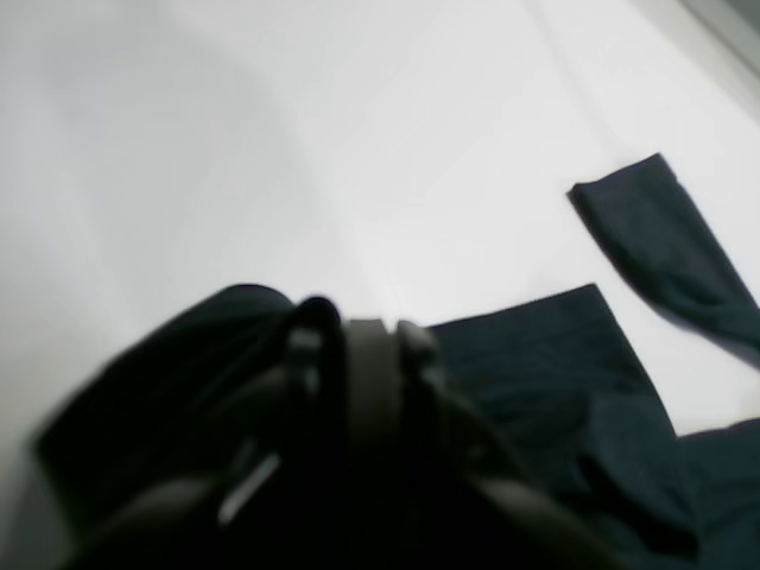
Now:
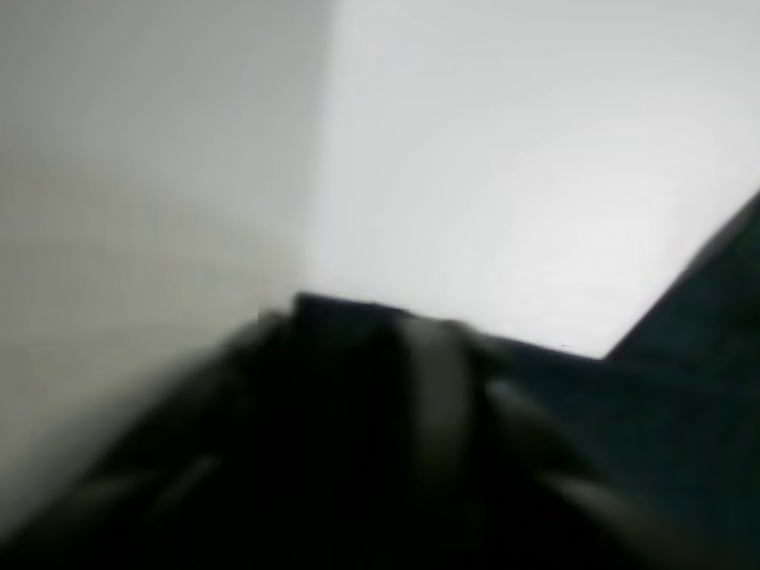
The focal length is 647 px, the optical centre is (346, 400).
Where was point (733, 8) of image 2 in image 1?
[71, 239]
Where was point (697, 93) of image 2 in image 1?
[44, 287]
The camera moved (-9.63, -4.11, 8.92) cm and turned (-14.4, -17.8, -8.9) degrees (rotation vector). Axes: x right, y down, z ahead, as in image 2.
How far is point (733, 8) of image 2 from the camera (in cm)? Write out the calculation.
Match in image 1: (71, 239)
Lens distortion: small
With the camera's turn undone = (71, 239) rotated by (14.4, 17.8, 8.9) degrees = (312, 43)
Parallax in x = 312 - 733 = -421 px
Pixels from centre = 312 - 346 = -34 px
Depth = (focal length × move right - pixels from centre × move ahead) / parallax = (647 × (-9.63) - (-34) × 8.92) / (-421) = (-6230.61 - (-303.28)) / (-421) = -5927.33 / (-421) = 14.1 cm
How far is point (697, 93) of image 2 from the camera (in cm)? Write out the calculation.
Match in image 1: (44, 287)
Lens distortion: small
With the camera's turn undone = (44, 287) rotated by (14.4, 17.8, 8.9) degrees = (282, 94)
Parallax in x = 282 - 697 = -415 px
Pixels from centre = 282 - 346 = -64 px
Depth = (focal length × move right - pixels from centre × move ahead) / parallax = (647 × (-9.63) - (-64) × 8.92) / (-415) = (-6230.61 - (-570.88)) / (-415) = -5659.73 / (-415) = 13.6 cm
